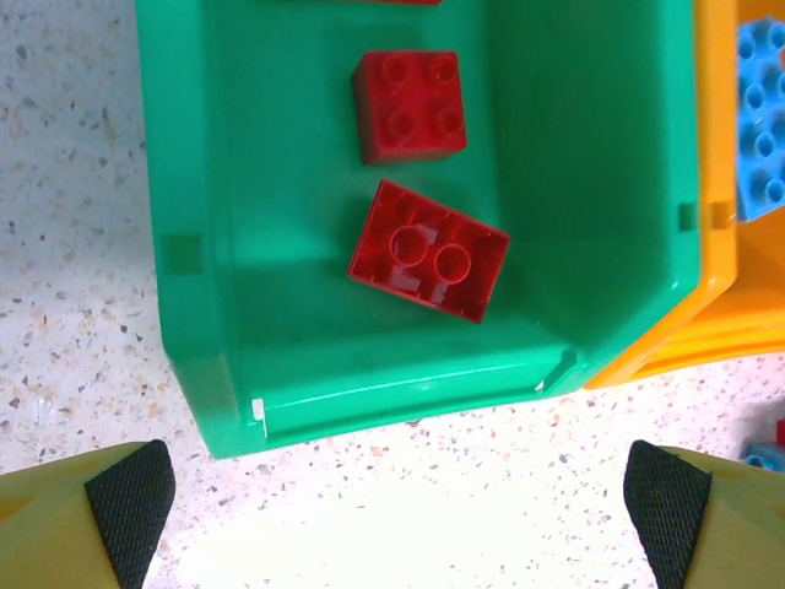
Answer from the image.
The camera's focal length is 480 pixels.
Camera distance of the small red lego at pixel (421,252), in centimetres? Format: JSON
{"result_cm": 15.1}
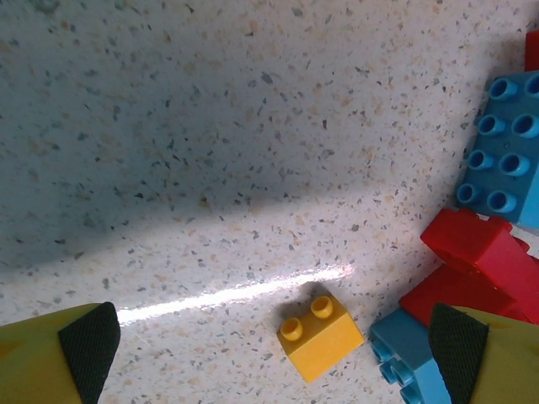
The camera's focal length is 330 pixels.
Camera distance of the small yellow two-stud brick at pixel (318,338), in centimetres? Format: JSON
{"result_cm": 13.6}
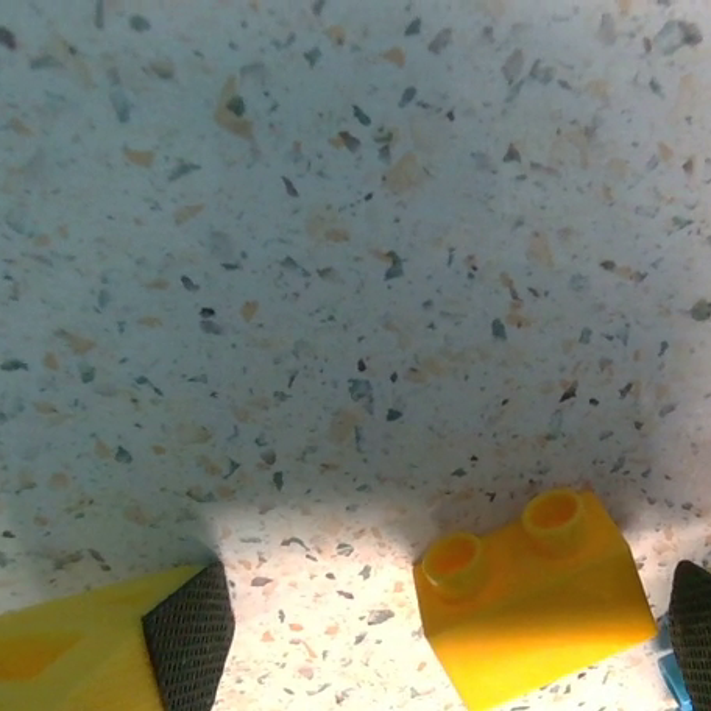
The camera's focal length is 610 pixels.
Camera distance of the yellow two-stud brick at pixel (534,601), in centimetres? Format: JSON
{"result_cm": 8.6}
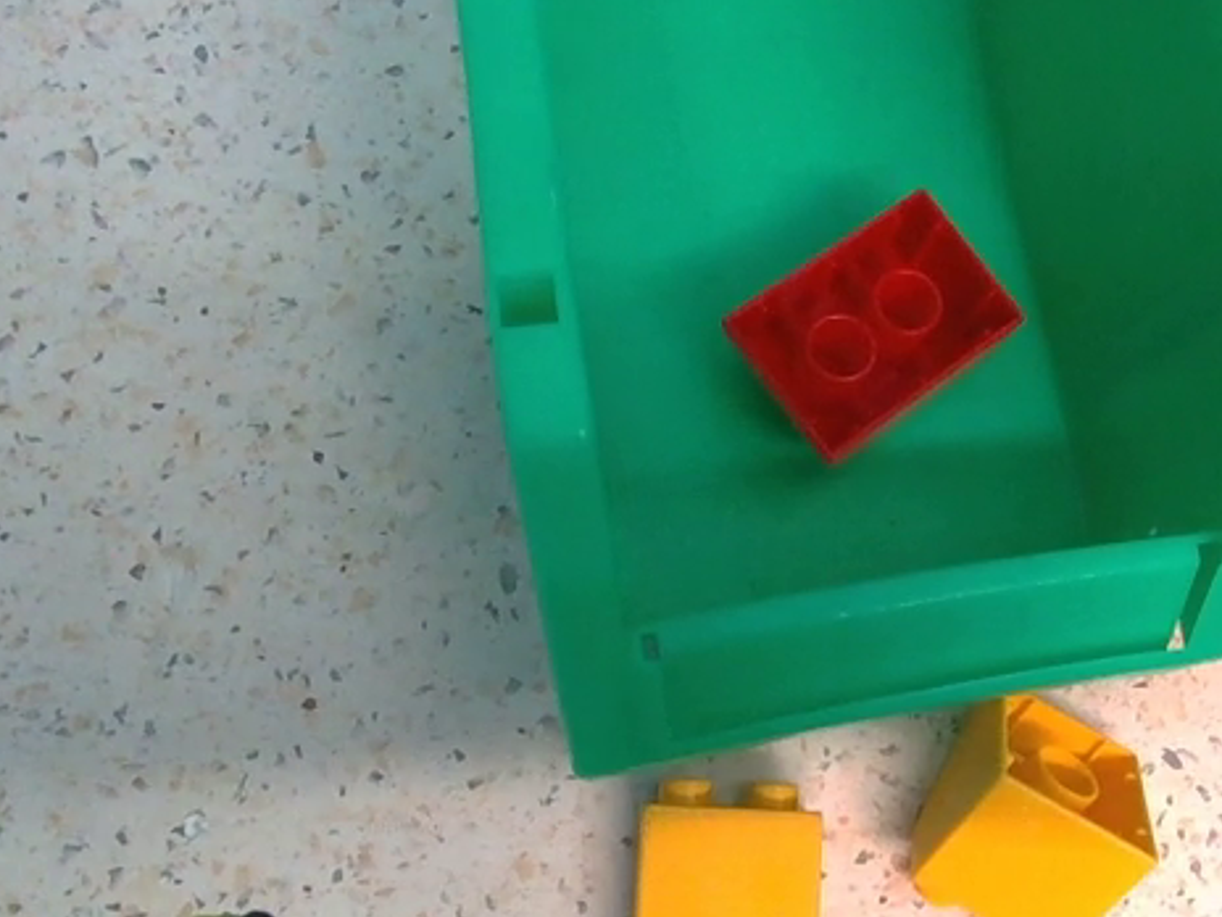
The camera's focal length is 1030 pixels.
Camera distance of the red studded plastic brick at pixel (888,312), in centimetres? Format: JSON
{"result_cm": 18.9}
